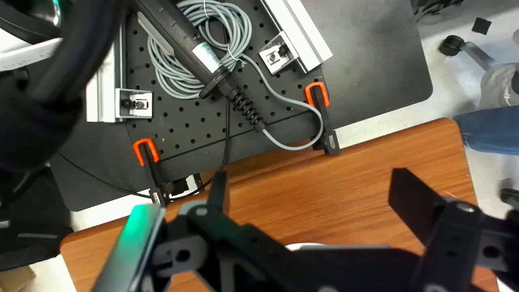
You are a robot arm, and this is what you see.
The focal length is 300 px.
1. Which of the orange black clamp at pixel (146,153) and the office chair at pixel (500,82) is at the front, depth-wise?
the orange black clamp
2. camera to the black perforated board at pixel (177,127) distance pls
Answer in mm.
447 mm
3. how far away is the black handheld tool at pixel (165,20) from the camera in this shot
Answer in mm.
371 mm
